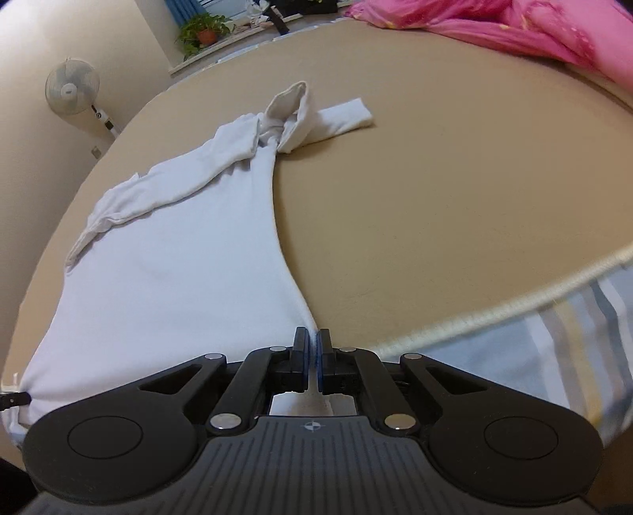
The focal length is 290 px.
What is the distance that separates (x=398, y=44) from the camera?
0.70 meters

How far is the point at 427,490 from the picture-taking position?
0.04m

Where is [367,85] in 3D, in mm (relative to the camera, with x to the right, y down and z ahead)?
(111, -406, 571)

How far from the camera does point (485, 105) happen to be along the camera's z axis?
0.42 meters

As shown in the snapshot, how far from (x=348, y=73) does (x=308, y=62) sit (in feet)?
0.75

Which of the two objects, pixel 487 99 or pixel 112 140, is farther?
pixel 112 140

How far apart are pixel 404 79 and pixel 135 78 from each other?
216.5 centimetres

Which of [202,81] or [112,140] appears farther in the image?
[112,140]

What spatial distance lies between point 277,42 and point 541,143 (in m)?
1.29

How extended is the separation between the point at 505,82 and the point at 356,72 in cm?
36.7

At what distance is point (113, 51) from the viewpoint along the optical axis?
1.37 meters

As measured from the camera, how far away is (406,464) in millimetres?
46

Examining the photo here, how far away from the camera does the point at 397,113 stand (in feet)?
1.54

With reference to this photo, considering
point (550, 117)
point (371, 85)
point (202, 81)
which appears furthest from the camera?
point (202, 81)

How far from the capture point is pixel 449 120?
1.384 feet

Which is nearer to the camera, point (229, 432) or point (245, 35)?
point (229, 432)

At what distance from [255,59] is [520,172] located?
1162 millimetres

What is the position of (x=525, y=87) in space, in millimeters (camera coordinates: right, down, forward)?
(448, -388, 436)

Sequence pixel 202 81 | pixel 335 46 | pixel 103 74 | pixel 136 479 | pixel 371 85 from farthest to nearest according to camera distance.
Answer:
pixel 103 74 > pixel 202 81 > pixel 335 46 > pixel 371 85 > pixel 136 479

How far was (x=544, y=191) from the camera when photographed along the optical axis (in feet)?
0.97

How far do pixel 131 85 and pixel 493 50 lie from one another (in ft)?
7.69

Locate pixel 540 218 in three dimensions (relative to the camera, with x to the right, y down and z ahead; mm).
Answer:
(263, -57, 278)

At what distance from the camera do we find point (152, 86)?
1.72 meters
